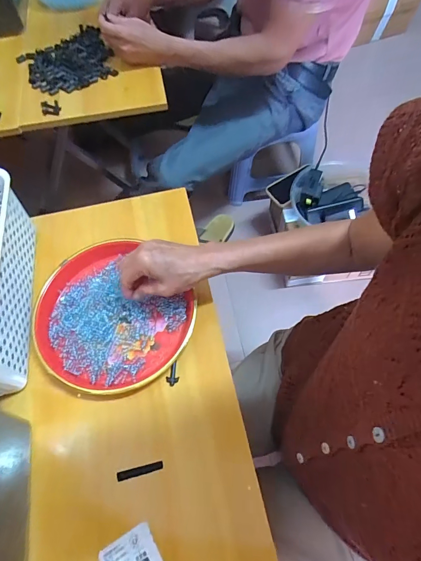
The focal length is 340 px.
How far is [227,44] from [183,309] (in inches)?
22.32

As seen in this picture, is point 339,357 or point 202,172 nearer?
point 339,357

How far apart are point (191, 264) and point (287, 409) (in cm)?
25.5

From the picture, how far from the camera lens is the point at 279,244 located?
424 millimetres

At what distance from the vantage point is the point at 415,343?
0.236 m

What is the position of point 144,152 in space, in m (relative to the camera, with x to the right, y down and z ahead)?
(-0.273, -0.528, 1.393)

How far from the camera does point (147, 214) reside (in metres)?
0.568

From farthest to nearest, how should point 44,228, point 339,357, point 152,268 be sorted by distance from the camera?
point 44,228, point 152,268, point 339,357

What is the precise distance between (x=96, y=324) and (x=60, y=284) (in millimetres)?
89

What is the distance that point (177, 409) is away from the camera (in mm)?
432

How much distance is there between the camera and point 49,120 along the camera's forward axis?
2.248ft

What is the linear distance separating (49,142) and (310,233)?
83.1 cm

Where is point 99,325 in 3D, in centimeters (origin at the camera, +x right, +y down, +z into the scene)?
(-15.4, 6.3, 47.2)

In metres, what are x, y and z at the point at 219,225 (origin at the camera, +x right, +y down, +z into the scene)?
(0.029, -0.184, 1.134)

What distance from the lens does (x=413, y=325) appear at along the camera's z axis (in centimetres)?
23.6

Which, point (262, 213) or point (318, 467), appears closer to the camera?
point (318, 467)

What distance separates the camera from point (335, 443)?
0.358 m

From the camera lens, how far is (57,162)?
1.014 metres

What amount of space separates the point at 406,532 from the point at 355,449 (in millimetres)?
72

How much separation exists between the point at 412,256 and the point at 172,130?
1.275m

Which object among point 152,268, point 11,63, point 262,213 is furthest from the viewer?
point 262,213

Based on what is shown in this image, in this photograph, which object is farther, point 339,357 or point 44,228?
point 44,228

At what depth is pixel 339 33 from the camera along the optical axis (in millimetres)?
739
